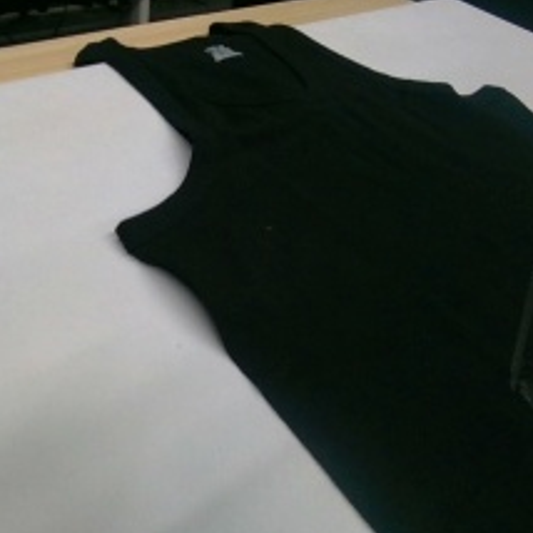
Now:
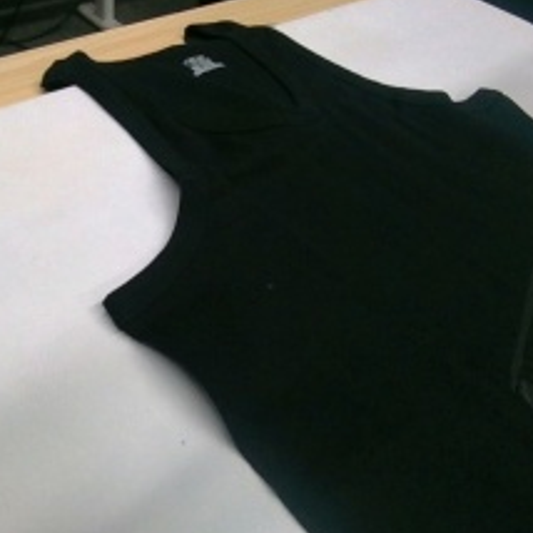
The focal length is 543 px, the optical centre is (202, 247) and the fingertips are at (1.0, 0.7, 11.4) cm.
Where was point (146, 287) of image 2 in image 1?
[155, 221]
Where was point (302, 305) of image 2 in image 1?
[299, 246]
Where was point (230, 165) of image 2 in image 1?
[240, 132]
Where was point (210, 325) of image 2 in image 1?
[211, 253]
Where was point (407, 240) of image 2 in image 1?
[403, 203]
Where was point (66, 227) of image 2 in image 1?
[87, 171]
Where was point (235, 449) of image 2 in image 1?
[226, 355]
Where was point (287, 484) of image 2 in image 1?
[271, 382]
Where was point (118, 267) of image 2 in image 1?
[131, 204]
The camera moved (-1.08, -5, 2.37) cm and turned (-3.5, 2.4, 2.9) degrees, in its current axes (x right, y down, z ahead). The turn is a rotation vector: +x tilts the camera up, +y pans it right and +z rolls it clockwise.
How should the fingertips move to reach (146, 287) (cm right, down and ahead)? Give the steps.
In image 1: (155, 221)
Lens distortion: small
Without the rotation = (155, 221) rotated by (3.5, -2.4, -2.9) degrees = (130, 190)
Shift in y = 190 − 287 = -97 px
Pixels from centre = 190 − 247 = -57 px
Depth = (focal length × move down − pixels from centre × move ahead) ÷ shift = (543 × (-5) − (-57) × 2.37) ÷ (-97) = (-2715 − (-135.09)) ÷ (-97) = -2579.91 ÷ (-97) = 26.6 cm
Right of the camera = (x − centre x) × depth ÷ focal length = (146 − 202) × 26.6 ÷ 543 = -2.7 cm
Down from the camera = (y − centre y) × depth ÷ focal length = (287 − 247) × 26.6 ÷ 543 = 2.0 cm
From the fingertips = (right, down, depth) − fingertips = (-2.7, 2.0, 26.6) − (1.0, 0.7, 11.4) = (-3.7, 1.3, 15.2) cm
Between the fingers? no
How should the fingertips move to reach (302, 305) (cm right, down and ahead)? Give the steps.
In image 1: (299, 246)
Lens distortion: small
Without the rotation = (299, 246) rotated by (3.5, -2.4, -2.9) degrees = (275, 209)
Shift in y = 209 − 305 = -96 px
Pixels from centre = 209 − 247 = -38 px
Depth = (focal length × move down − pixels from centre × move ahead) ÷ shift = (543 × (-5) − (-38) × 2.37) ÷ (-96) = (-2715 − (-90.06)) ÷ (-96) = -2624.94 ÷ (-96) = 27.3 cm
Right of the camera = (x − centre x) × depth ÷ focal length = (302 − 202) × 27.3 ÷ 543 = 5.0 cm
Down from the camera = (y − centre y) × depth ÷ focal length = (305 − 247) × 27.3 ÷ 543 = 2.9 cm
From the fingertips = (right, down, depth) − fingertips = (5.0, 2.9, 27.3) − (1.0, 0.7, 11.4) = (4.0, 2.2, 15.9) cm
Between the fingers? no
